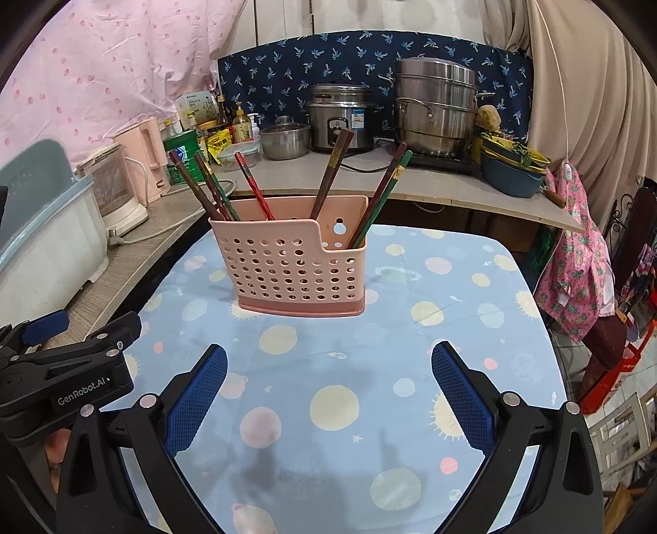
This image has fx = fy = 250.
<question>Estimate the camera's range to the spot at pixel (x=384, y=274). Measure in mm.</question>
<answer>399</answer>
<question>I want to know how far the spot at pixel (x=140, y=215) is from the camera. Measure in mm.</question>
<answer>470</answer>
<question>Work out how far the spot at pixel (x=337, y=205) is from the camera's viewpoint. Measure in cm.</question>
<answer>30.5</answer>
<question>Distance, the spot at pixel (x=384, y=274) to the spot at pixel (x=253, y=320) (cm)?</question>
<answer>21.3</answer>
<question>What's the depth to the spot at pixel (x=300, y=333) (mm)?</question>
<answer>322</answer>
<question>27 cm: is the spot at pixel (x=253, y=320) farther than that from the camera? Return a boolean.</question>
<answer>true</answer>
